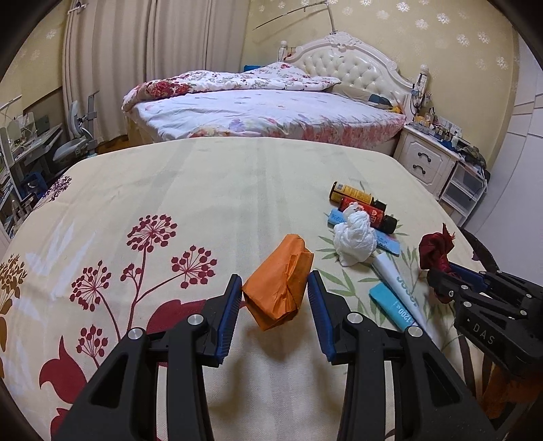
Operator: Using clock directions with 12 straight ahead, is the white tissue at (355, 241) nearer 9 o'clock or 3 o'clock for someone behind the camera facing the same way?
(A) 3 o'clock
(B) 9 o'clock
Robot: (A)
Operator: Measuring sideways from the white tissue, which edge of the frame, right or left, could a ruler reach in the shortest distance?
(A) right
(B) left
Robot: (A)
